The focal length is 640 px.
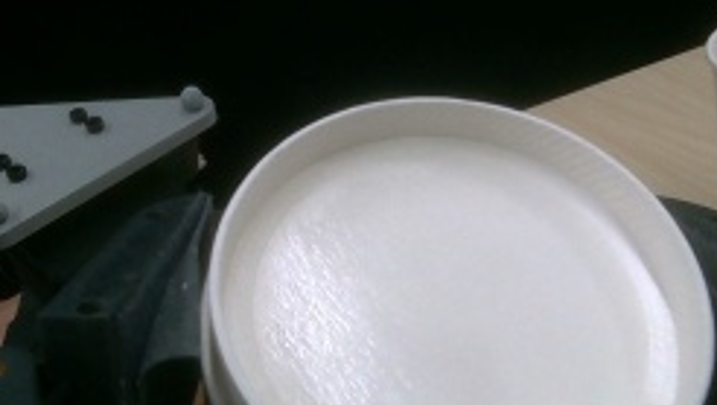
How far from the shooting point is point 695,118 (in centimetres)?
42.3

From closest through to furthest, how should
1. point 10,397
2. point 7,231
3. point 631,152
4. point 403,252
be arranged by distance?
point 10,397 < point 403,252 < point 7,231 < point 631,152

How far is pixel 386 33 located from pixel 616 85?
0.27m

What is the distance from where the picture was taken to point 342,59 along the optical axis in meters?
0.67

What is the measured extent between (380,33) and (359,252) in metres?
0.61

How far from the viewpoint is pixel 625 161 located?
405 mm

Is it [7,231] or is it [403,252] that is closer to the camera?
[403,252]

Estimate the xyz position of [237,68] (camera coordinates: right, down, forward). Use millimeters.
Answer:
(-124, -138, 652)

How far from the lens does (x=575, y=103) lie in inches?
18.94

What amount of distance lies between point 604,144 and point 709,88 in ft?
0.32

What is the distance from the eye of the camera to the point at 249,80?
65.9 cm

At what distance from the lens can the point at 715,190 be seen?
0.36 m

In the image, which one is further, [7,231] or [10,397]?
[7,231]

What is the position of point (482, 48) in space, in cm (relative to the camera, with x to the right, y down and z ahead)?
(13.8, -17.2, 69.8)

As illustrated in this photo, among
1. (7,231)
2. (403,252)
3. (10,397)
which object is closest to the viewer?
(10,397)

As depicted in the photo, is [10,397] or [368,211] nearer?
[10,397]

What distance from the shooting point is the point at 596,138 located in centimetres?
43.5

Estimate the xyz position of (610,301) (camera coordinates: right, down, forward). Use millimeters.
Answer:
(31, 12, 78)

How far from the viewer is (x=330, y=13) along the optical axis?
646mm

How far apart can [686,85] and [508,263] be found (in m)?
0.45

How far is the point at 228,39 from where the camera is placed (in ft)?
2.09

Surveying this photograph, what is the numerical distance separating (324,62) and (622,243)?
1.997 ft
